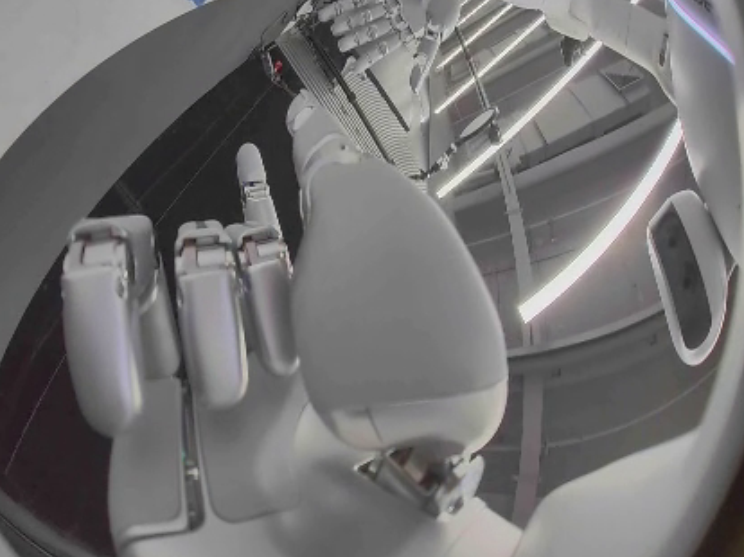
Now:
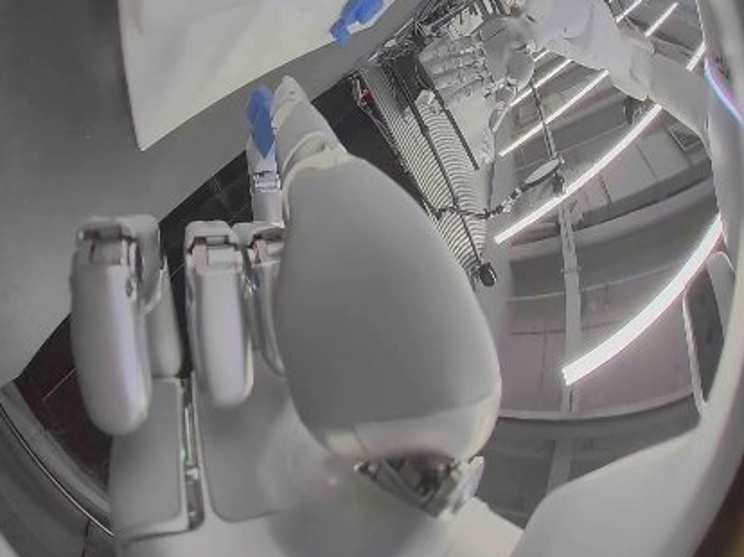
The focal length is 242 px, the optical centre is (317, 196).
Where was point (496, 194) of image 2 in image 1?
[433, 152]
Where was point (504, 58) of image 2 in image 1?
[422, 3]
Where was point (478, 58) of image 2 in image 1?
[392, 8]
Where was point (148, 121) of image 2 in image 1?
out of view
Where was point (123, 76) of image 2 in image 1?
out of view
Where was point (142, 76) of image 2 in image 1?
out of view
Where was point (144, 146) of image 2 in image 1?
out of view
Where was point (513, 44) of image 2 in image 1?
out of view
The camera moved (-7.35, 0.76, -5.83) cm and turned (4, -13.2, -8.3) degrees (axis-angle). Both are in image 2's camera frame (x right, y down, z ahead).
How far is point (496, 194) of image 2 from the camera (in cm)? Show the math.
In image 1: (433, 152)
Lens distortion: too large to triangulate
Estimated depth ≈ 279.2 cm
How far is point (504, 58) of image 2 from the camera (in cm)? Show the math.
In image 1: (422, 3)
Lens distortion: too large to triangulate
Estimated depth ≈ 29.3 cm
